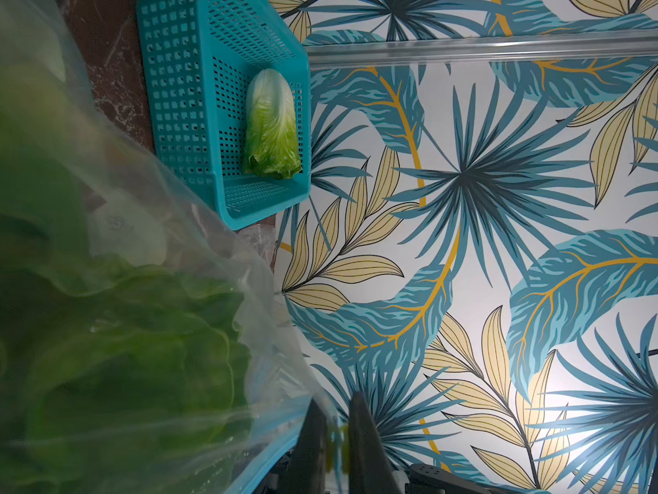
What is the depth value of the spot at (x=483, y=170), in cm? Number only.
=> 64.4
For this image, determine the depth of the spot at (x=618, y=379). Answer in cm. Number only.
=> 61.9
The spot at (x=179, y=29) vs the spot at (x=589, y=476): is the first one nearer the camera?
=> yes
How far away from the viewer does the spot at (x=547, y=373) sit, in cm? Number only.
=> 65.2
